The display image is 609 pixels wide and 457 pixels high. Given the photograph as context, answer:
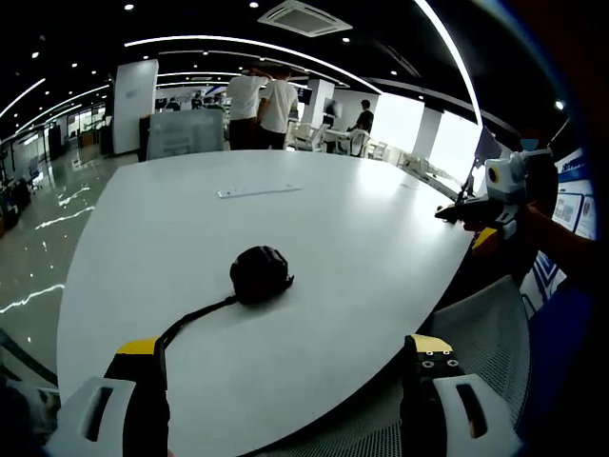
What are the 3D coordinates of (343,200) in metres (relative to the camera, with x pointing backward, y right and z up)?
(-0.710, 0.179, 0.146)

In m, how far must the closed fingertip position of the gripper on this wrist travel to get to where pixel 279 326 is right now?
0.181

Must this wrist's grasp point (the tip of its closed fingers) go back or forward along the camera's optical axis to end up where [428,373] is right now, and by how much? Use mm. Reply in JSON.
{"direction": "back", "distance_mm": 57}

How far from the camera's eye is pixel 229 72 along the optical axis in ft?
15.364

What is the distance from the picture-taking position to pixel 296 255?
41.8 centimetres

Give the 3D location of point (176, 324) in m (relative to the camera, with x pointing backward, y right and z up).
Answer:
(-0.240, -0.170, -0.121)

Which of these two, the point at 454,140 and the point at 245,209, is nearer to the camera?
the point at 245,209

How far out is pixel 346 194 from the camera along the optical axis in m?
0.765

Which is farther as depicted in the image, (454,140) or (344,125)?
(344,125)

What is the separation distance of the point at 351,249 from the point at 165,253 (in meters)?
0.413

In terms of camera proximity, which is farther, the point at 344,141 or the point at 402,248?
the point at 344,141

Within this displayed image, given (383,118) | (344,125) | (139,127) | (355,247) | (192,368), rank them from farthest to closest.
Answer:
(344,125) → (383,118) → (139,127) → (355,247) → (192,368)

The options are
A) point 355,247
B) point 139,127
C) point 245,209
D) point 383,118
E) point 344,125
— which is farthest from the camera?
point 344,125

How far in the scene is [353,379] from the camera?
0.224 meters

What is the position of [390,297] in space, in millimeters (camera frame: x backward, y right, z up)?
(-363, 194, -114)

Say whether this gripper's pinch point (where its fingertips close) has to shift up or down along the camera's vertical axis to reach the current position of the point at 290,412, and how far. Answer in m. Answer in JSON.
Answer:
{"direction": "down", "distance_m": 0.149}

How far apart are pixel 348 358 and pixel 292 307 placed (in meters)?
0.120

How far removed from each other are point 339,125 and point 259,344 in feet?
21.514

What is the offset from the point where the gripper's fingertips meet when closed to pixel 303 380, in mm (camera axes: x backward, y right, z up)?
(-103, 9, -123)

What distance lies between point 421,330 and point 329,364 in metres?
0.220

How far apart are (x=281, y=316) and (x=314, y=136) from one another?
4.261m

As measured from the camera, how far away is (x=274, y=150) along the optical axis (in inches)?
46.09

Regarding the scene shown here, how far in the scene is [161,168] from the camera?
706 millimetres

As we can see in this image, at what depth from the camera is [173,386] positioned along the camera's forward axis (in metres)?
0.171

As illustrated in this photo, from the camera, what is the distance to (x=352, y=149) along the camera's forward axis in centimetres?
350.6

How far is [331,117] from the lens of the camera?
4.671m

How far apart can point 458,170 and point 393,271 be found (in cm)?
508.7
